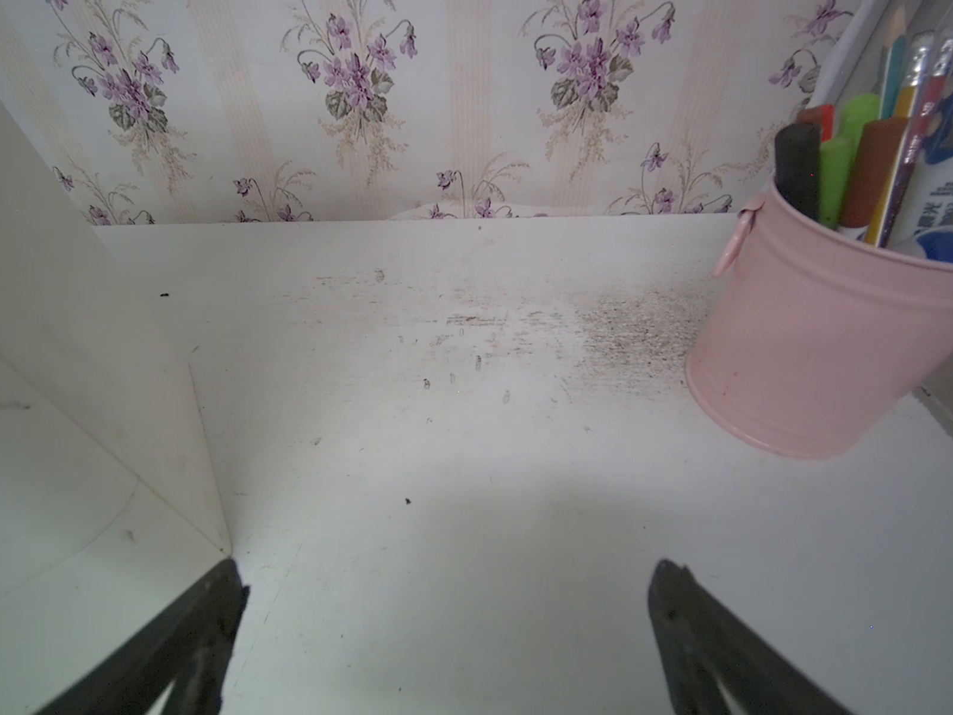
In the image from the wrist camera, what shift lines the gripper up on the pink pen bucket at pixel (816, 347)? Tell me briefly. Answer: 7.0 inches to the right and 0.2 inches up.
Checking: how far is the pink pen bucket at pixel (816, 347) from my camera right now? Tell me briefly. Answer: 7.5 inches from the camera.
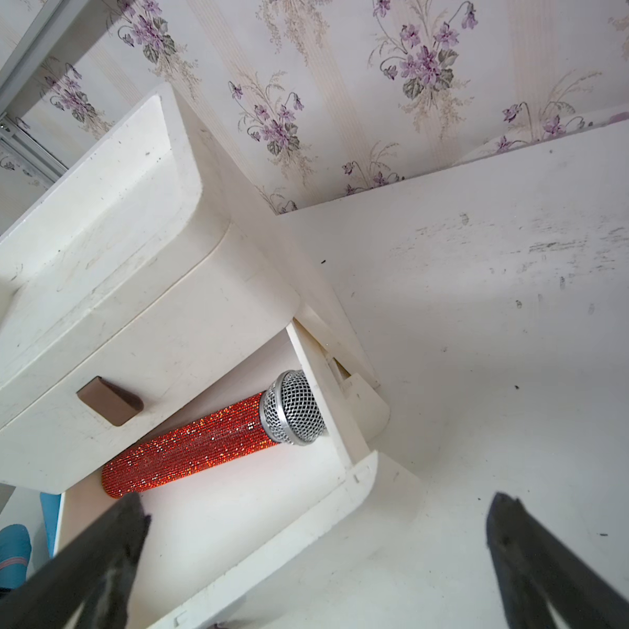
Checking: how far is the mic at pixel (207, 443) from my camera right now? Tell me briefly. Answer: 10.9 inches from the camera.
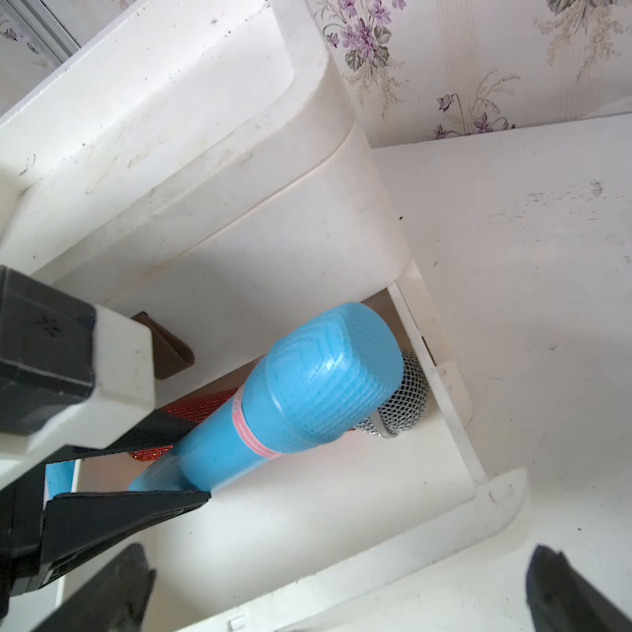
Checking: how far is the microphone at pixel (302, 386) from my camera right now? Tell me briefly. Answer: 5.5 inches from the camera.
